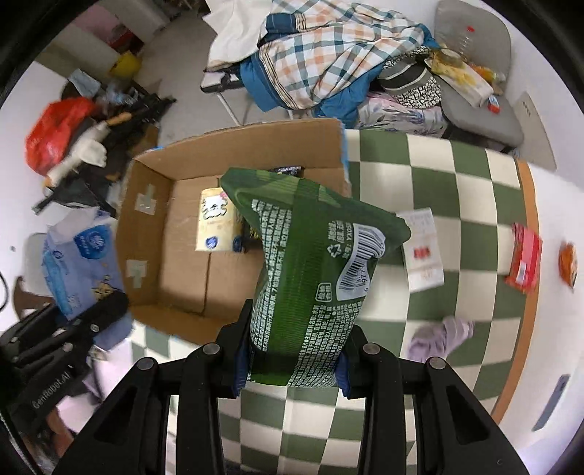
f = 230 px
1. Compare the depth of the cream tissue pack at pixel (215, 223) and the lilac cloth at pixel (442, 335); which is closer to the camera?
the lilac cloth
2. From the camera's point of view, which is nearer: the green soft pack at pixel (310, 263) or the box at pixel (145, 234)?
the green soft pack
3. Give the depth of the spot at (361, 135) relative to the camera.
about 31.3 cm
